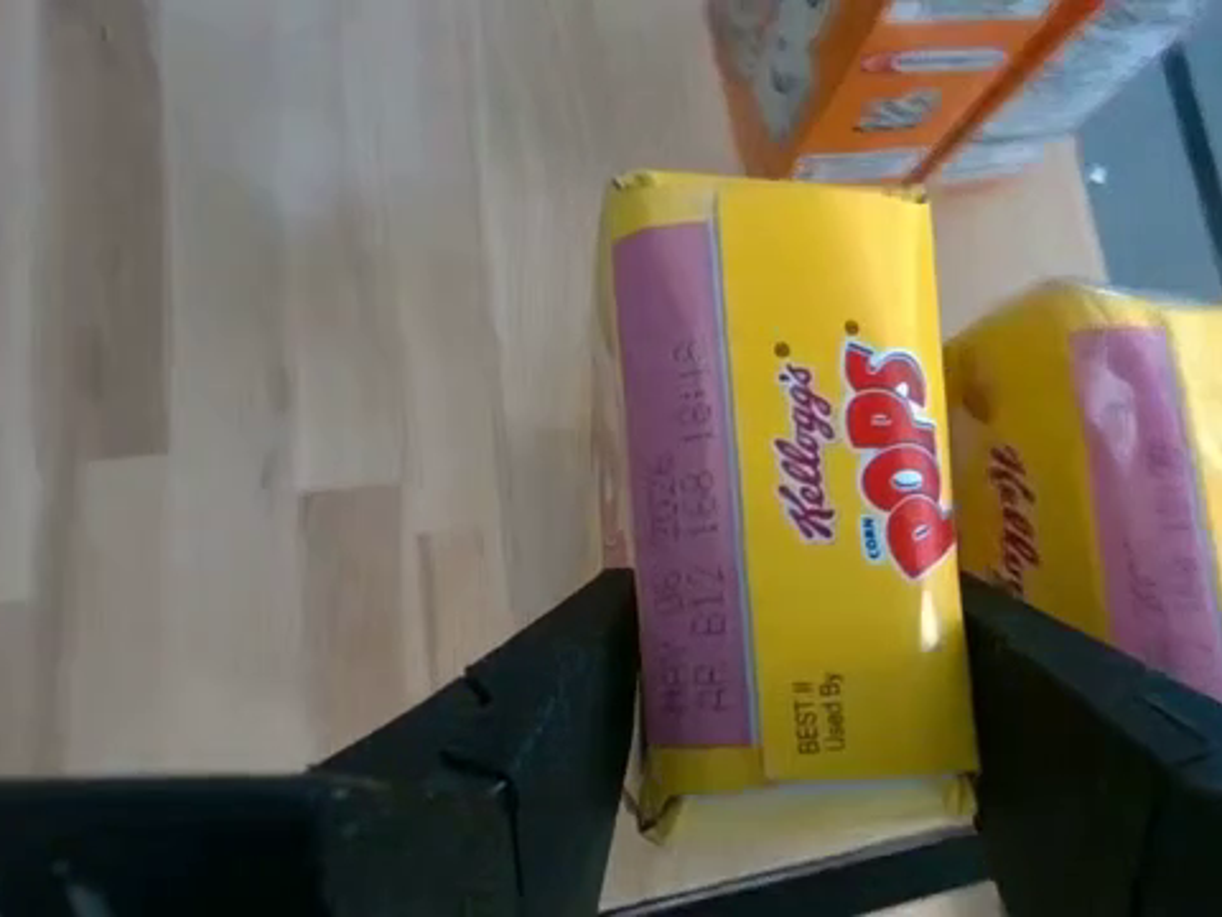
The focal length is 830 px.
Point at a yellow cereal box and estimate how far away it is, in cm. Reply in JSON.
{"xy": [767, 276], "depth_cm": 9.3}
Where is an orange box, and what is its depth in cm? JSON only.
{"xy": [859, 75], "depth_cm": 17.6}
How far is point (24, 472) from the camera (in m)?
0.301
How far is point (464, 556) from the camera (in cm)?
33.7
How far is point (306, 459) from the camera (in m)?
0.329
